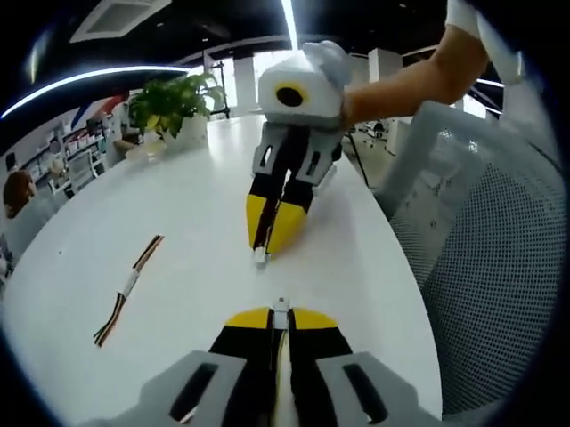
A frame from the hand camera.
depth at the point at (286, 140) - 18.0 cm
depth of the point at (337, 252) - 17.9 cm
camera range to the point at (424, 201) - 19.8 cm
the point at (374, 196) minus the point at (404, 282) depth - 12.9 cm
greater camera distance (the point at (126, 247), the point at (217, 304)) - The point at (126, 247)
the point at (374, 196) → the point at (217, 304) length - 26.0 cm
